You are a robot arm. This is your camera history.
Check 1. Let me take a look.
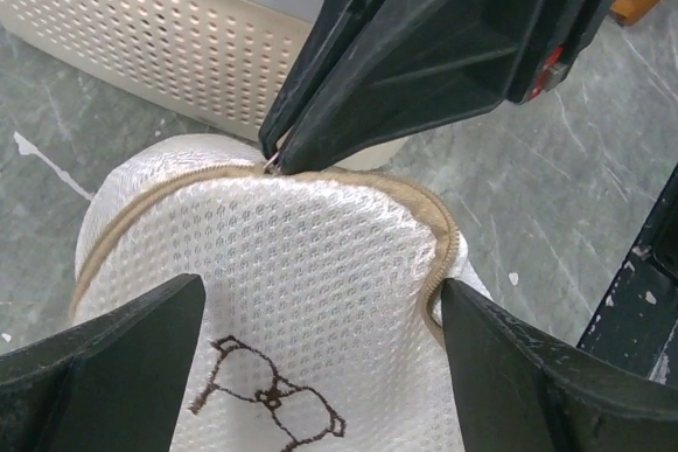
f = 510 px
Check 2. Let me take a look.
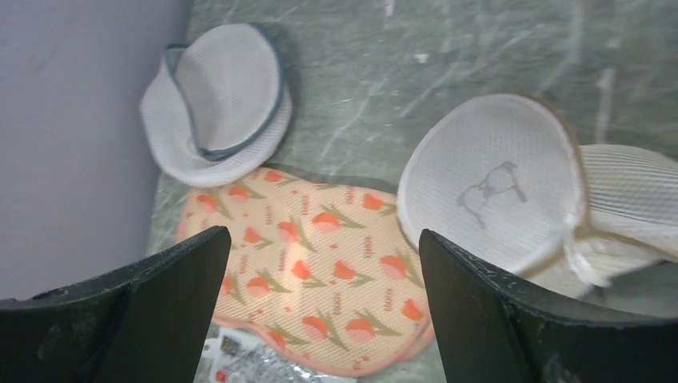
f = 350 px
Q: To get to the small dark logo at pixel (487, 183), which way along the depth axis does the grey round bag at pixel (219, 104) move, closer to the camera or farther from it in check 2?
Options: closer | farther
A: closer
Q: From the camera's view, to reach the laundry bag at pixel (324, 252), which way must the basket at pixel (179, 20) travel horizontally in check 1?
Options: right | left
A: right
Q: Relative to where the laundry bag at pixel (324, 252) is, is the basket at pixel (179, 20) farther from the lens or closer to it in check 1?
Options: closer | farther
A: farther
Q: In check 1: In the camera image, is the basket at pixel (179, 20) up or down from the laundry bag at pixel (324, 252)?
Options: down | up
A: up
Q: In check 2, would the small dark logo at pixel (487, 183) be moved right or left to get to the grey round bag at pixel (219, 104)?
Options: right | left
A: left
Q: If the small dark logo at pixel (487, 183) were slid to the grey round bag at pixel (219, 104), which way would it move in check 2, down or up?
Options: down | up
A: up
